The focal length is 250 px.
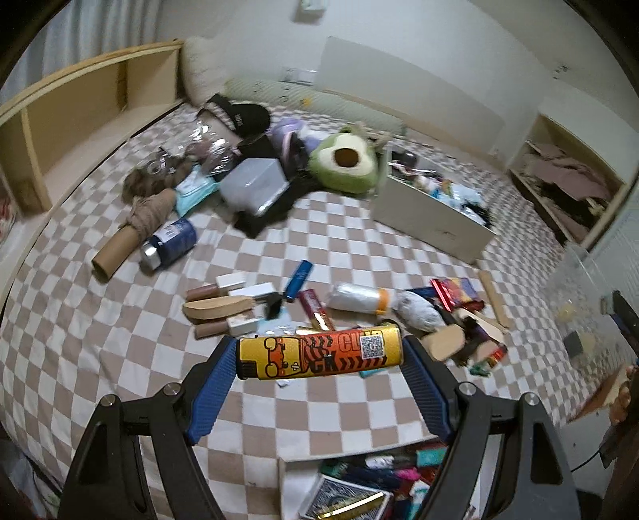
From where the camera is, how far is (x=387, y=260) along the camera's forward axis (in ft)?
1.536

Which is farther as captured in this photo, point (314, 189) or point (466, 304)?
point (314, 189)

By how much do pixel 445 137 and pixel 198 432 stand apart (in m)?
1.605

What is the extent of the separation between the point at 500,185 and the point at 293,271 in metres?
1.372

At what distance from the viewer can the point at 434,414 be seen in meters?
0.065

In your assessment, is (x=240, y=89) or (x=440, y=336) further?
(x=240, y=89)

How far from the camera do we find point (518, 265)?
2.018 ft

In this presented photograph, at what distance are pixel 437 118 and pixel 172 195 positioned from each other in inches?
54.26

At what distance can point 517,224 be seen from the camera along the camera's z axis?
32.27 inches

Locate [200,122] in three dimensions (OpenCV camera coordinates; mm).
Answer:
(-289, -374, 473)

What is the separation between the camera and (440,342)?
0.343 meters

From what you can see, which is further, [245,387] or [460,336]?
[460,336]

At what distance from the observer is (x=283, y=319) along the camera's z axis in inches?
13.27

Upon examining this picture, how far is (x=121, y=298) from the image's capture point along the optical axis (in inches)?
10.48

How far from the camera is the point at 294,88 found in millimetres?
908

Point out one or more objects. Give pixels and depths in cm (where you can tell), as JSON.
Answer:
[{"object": "clear plastic container", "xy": [250, 184]}, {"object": "checkered bedspread", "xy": [100, 340]}, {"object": "blue lighter", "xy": [298, 279], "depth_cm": 38.3}, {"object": "blue bottle", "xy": [172, 242], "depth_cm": 31.7}, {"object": "avocado plush", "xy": [346, 162], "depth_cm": 53.1}, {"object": "silver roll", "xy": [358, 298], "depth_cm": 35.1}]

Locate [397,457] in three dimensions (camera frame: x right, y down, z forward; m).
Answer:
(0.096, 0.218, 0.222)

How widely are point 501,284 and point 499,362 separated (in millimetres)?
256
